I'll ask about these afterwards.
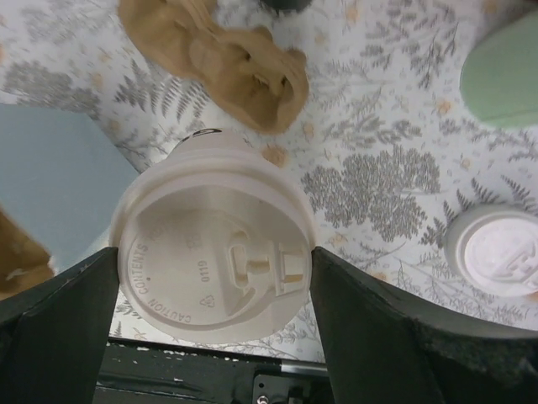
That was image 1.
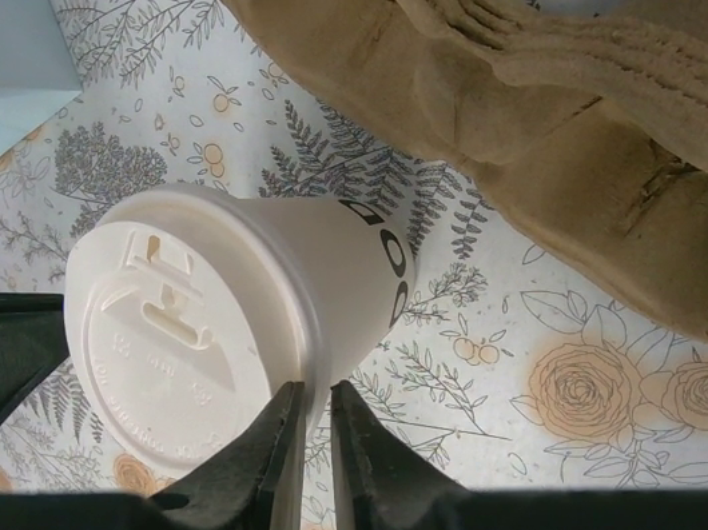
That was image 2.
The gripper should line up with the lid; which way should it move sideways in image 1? right
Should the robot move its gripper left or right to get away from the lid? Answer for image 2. right
